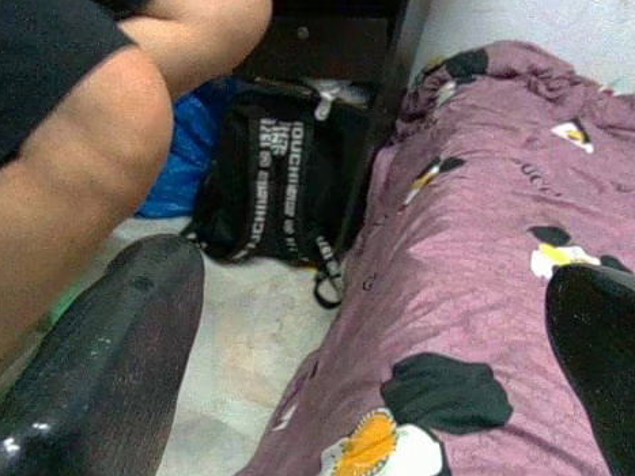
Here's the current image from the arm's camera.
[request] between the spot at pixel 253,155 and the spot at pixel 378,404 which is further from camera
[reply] the spot at pixel 253,155
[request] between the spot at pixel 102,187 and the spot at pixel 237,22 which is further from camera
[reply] the spot at pixel 237,22
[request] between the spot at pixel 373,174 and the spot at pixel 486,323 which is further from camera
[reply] the spot at pixel 373,174
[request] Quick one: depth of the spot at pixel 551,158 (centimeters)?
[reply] around 89.9 cm
